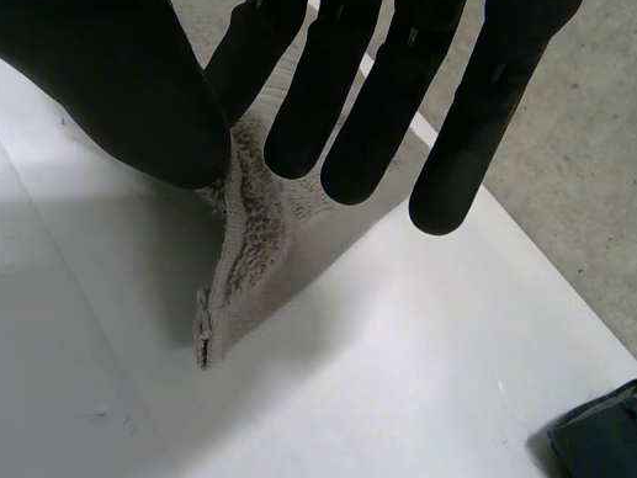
distance from camera to the dark cloth seen at (624, 444): 206 mm.
lens-to-spot at (578, 70) distance: 532 mm.
d(the dark cloth seen at (624, 444), the spot at (426, 256)): 124 mm.
